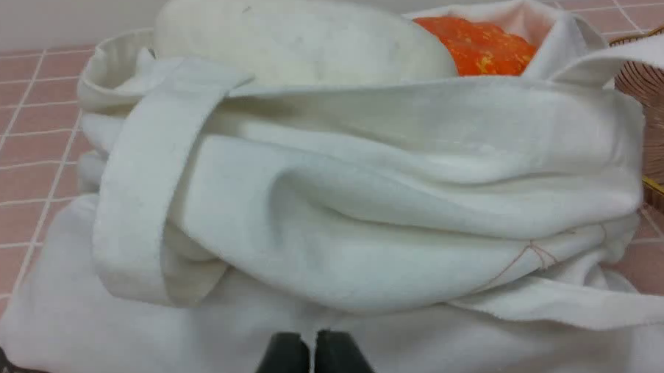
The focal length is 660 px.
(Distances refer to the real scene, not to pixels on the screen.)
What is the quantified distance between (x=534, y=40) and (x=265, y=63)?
13.3 centimetres

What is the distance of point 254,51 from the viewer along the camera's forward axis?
0.768ft

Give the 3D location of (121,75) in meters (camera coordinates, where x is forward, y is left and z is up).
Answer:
(0.286, 0.091, 0.048)

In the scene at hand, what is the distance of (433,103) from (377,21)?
4.6 cm

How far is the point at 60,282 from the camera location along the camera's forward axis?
260 mm

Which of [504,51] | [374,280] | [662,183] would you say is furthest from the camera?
[662,183]

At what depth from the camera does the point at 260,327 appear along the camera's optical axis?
23.0 cm

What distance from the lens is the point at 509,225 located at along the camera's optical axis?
20.5 cm

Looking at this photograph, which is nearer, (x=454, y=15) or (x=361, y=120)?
(x=361, y=120)

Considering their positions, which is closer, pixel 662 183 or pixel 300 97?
pixel 300 97

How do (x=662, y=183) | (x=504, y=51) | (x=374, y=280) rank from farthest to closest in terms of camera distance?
1. (x=662, y=183)
2. (x=504, y=51)
3. (x=374, y=280)

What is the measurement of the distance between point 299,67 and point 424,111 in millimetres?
47

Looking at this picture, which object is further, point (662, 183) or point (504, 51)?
point (662, 183)

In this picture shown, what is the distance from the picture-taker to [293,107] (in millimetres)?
206

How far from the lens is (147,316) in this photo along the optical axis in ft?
0.79

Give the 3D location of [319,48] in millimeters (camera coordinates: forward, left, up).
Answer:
(227, 4, 47)

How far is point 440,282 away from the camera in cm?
19.9

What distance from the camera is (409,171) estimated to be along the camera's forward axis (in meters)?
0.21

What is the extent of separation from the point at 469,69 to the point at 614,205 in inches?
3.10

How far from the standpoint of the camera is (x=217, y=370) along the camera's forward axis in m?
0.24

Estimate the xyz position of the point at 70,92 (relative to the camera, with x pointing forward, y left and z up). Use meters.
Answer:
(0.494, 0.197, 0.071)
